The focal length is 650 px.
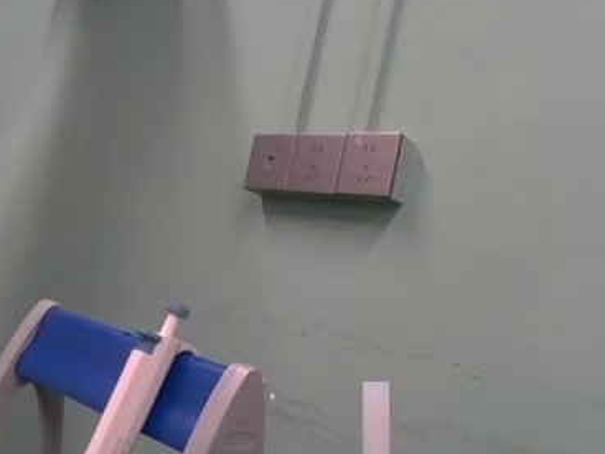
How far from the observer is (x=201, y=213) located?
1102 mm

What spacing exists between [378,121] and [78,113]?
0.778 metres

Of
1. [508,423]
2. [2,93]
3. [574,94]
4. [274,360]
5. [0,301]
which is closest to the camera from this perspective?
[508,423]

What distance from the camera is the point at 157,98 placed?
125.7 cm

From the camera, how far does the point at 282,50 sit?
1070 millimetres

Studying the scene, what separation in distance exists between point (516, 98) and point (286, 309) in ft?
1.396

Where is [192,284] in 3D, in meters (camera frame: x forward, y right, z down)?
(1.077, -0.181, 0.096)

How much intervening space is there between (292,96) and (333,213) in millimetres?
218

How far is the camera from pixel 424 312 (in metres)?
0.802

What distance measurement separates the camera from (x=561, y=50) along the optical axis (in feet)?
2.538

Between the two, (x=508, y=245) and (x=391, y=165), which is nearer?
(x=508, y=245)

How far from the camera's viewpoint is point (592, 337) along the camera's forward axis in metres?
0.673

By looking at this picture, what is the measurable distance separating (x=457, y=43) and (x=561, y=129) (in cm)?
19.8

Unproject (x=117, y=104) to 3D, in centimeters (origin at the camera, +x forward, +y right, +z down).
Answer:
(133.5, -36.8, -24.3)

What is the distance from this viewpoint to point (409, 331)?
31.82 inches

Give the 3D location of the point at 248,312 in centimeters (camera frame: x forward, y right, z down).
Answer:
(98.5, -8.2, 13.1)

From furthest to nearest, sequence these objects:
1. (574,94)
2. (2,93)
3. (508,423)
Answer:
(2,93), (574,94), (508,423)

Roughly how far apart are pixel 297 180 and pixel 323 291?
162 millimetres

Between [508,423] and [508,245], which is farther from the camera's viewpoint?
[508,245]

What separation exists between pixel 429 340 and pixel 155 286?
537mm

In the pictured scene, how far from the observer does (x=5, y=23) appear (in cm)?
175.5

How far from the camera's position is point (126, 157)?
127.7 cm

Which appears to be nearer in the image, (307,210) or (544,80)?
(544,80)
